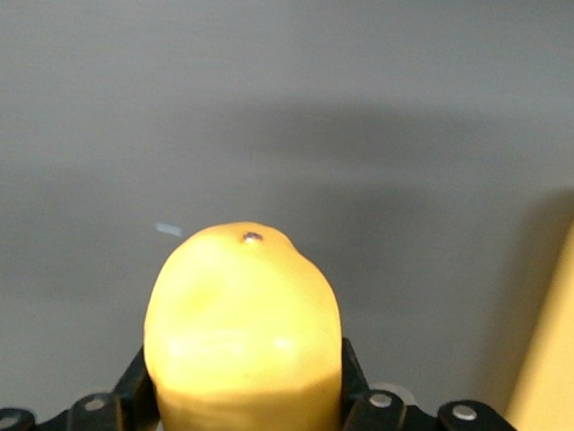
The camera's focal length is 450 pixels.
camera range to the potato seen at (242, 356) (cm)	12.0
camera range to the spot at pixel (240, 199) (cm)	29.6
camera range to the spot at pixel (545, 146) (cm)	29.3
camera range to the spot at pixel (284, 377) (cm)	12.0
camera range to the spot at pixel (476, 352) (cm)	35.1
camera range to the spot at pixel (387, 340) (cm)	34.3
